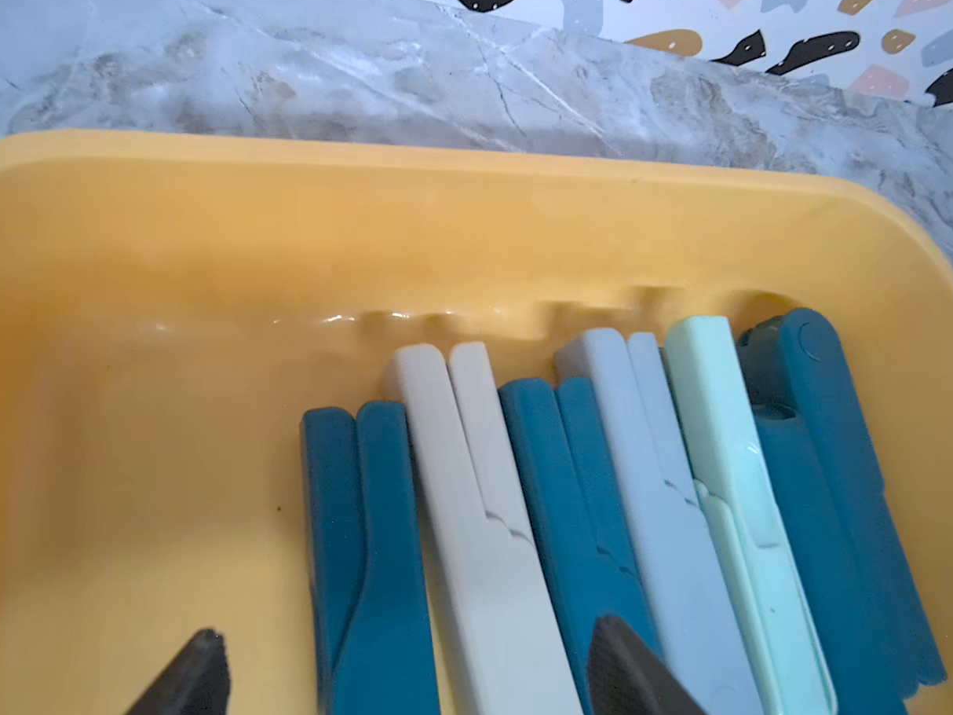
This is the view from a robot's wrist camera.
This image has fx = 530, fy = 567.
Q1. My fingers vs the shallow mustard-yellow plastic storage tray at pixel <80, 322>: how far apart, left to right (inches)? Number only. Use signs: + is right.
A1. -4.0

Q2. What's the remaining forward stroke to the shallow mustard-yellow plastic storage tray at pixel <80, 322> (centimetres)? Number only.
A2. 9.1

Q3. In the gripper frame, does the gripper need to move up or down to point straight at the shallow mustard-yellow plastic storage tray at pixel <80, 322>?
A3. up

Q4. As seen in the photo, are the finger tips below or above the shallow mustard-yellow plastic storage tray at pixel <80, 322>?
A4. below

